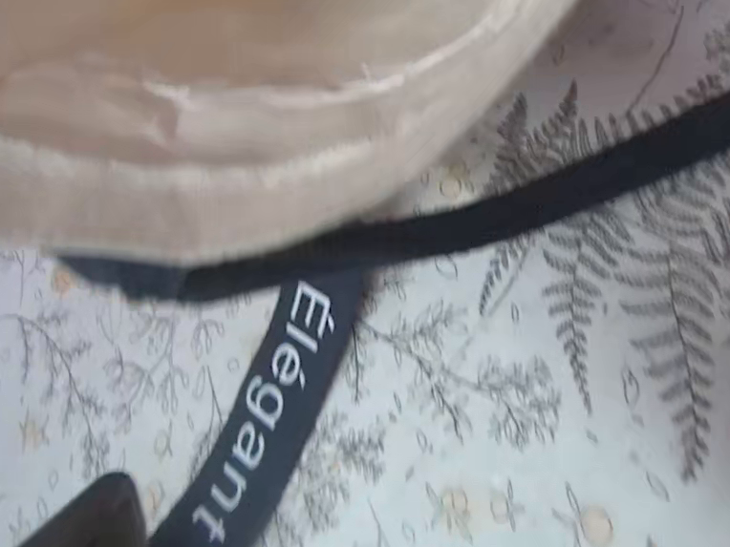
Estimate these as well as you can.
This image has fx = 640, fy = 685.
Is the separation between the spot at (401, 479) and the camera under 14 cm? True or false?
False.
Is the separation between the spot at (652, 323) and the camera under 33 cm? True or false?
True.
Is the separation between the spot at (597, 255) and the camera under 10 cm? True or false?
False.
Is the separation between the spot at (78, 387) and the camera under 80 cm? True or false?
True.
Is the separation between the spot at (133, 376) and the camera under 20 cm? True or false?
False.
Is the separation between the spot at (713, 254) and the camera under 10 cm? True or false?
False.
